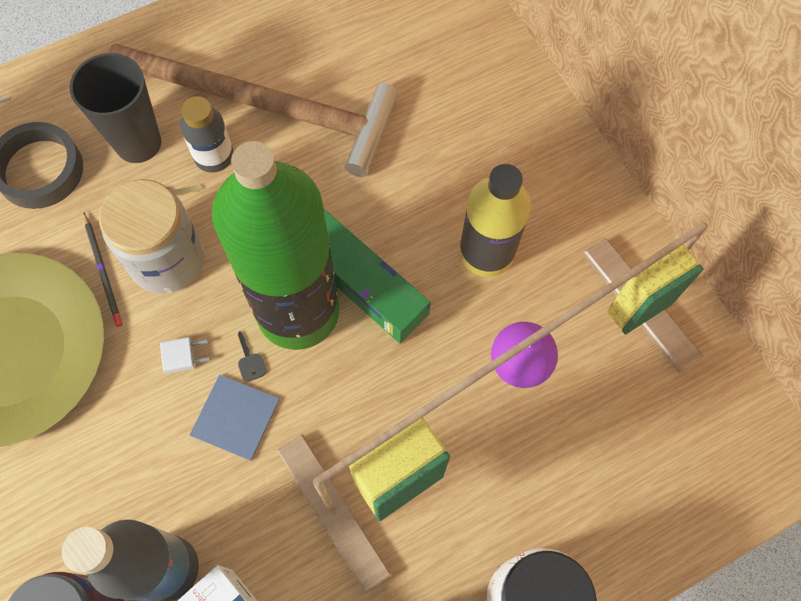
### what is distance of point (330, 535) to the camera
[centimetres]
The depth is 79.8 centimeters.

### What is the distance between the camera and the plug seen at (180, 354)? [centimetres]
It's about 85.5 centimeters away.

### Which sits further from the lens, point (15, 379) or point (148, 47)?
Farther: point (148, 47)

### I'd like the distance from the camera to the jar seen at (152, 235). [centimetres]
It's about 79.5 centimeters away.

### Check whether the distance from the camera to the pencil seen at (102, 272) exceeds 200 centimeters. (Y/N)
N

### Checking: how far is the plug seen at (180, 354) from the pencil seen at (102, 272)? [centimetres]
Around 13.1 centimeters.

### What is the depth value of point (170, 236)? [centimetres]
Roughly 80.1 centimeters from the viewpoint.

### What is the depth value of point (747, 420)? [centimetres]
It's roughly 85.3 centimeters from the lens.

